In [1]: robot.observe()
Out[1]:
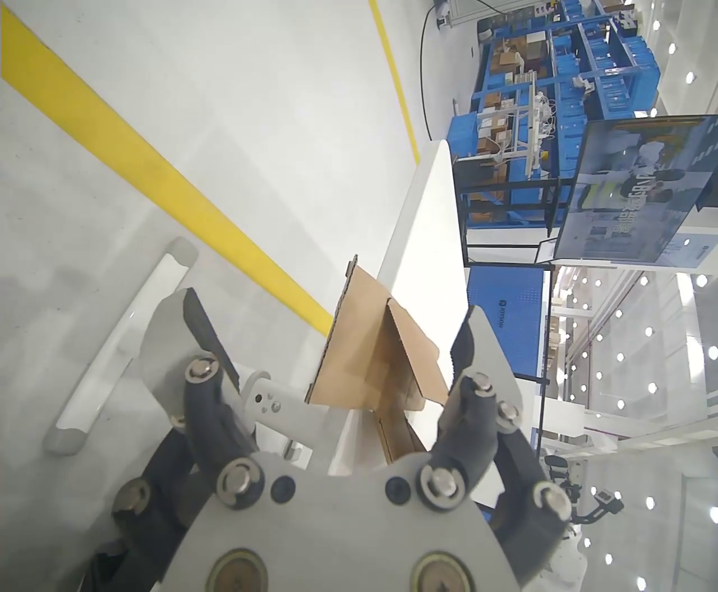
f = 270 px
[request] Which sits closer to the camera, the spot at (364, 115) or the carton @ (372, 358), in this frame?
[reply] carton @ (372, 358)
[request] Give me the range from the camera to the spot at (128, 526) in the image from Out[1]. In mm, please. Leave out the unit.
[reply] 60
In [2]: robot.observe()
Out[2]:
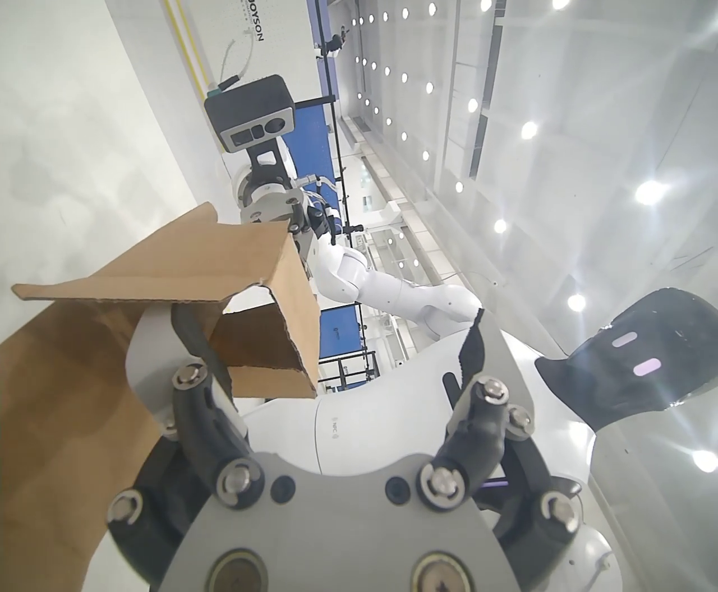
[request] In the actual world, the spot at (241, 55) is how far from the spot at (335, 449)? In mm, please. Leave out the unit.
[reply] 3057
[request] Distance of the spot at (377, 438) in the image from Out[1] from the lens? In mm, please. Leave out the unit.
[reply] 189
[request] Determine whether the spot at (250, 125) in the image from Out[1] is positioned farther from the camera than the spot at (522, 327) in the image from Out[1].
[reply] No.
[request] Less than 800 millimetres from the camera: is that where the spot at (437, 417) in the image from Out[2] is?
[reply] Yes.
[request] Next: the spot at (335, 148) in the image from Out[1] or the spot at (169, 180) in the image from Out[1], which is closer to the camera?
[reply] spot at (169, 180) in the image from Out[1]
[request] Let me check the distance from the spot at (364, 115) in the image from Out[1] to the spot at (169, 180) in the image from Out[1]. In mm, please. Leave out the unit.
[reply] 1079
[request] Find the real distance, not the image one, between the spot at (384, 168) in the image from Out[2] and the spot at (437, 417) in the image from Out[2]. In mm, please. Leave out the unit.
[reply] 8287
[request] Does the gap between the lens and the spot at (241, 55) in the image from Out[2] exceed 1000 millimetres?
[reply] Yes.
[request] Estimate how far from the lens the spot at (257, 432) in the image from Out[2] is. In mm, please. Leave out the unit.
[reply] 526
